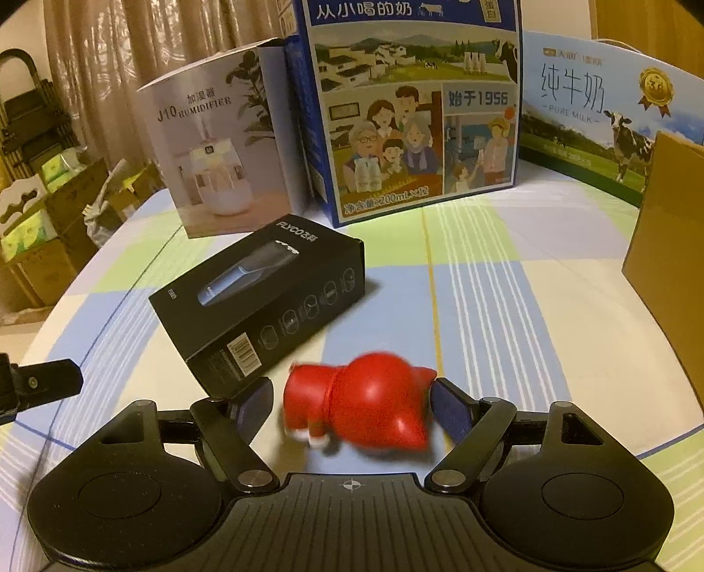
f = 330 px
The estimated width of the glossy red animal figurine is 1.6 in.
As for the glossy red animal figurine and the cardboard box @ (x=255, y=300), the farther away is the cardboard box.
From where the picture was taken, the cow @ (x=507, y=52) is about 8.9 in away.
